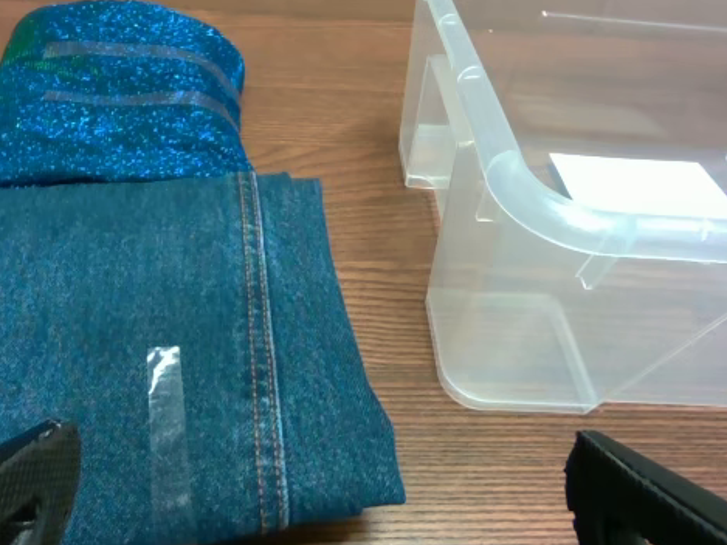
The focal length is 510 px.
point (444, 389) depth: 252 millimetres
straight-line distance point (140, 330) to point (227, 446): 60 millimetres
real distance point (704, 460) to point (707, 53): 282 millimetres
point (704, 460) observed depth: 247 millimetres
